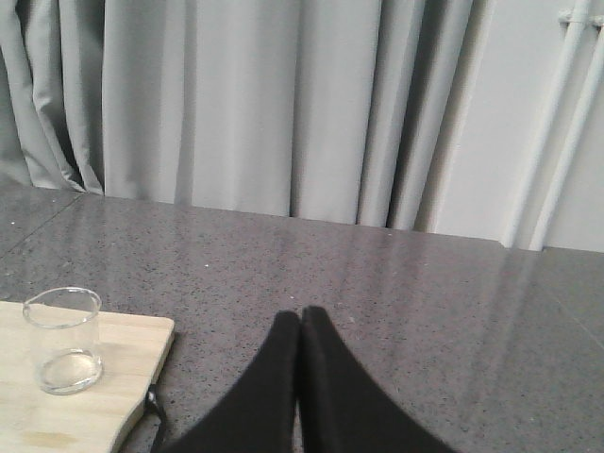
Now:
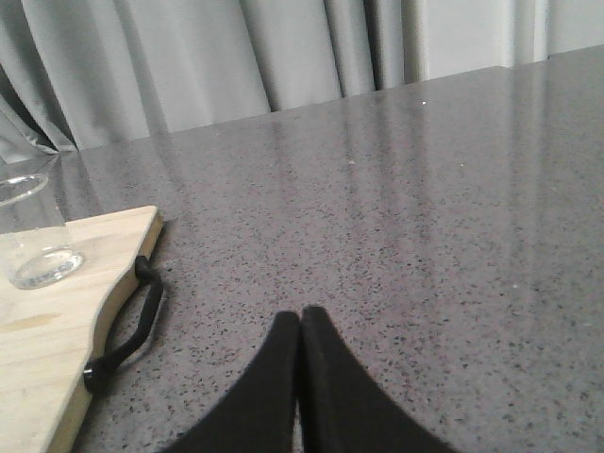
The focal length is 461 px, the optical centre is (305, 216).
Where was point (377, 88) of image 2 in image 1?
[387, 224]
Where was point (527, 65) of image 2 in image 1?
[522, 251]
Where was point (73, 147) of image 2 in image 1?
[100, 191]
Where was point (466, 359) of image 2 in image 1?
out of view
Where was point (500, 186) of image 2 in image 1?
[471, 406]
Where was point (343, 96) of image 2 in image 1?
[357, 223]
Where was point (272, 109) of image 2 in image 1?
[290, 214]
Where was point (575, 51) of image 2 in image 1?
[566, 249]
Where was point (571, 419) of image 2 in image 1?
out of view
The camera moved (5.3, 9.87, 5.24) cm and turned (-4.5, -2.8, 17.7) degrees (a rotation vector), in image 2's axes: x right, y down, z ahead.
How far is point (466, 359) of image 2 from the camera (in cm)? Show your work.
Match in image 1: out of view, so can't triangulate
Depth by eye ≈ 20.3 cm
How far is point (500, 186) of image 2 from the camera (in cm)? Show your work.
Match in image 1: (471, 406)
Lens distortion: small
Without the rotation = (471, 406) rotated by (4.5, 2.8, -17.7) degrees = (537, 307)
Disparity in y = 307 - 186 = 121 px
Pixels from centre = 307 - 216 = 91 px
Depth = (focal length × move down - pixels from centre × move ahead) / disparity = (461 × 9.87 - 91 × 5.24) / 121 = (4550.07 - 476.84) / 121 = 4073.23 / 121 = 33.7 cm
